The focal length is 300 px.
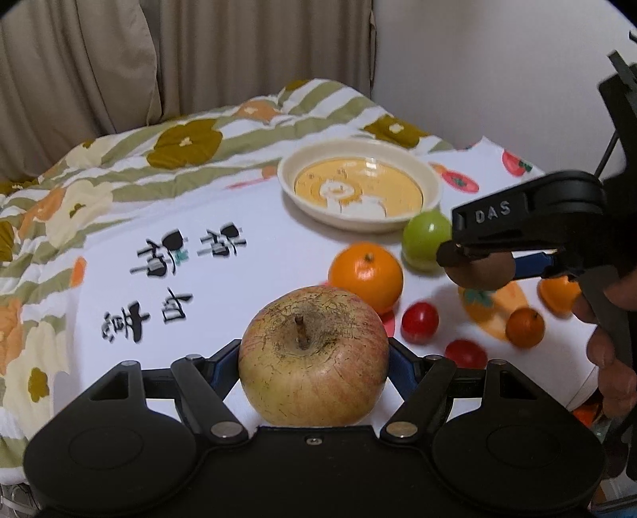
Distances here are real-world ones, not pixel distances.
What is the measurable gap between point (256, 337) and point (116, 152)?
3.689 feet

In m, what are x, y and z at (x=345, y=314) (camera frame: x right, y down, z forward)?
(0.013, 0.016, 0.122)

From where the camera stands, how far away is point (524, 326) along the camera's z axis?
0.677ft

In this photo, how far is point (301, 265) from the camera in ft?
0.923

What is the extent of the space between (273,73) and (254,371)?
141.6cm

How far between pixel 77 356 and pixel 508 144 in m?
1.170

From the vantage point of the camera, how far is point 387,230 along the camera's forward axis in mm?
297

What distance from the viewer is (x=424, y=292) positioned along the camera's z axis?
262mm

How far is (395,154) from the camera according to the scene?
38.7 centimetres

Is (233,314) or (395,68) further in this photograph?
(395,68)

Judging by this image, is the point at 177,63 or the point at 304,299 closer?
the point at 304,299

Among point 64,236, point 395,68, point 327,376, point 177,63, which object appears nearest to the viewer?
point 327,376

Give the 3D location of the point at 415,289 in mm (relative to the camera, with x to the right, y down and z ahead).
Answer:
(94, 12, 264)

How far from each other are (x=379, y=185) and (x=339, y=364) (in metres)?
0.307

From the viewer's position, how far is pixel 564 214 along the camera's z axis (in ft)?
0.282

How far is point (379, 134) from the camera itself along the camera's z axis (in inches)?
35.13

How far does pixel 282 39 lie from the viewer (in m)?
1.014

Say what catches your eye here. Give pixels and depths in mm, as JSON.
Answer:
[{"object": "kiwi", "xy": [483, 271], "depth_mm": 189}, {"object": "white cloth", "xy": [241, 195], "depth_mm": 361}, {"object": "flowered quilt", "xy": [120, 167], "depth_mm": 760}, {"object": "large yellow-red apple", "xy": [315, 359], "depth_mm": 109}]
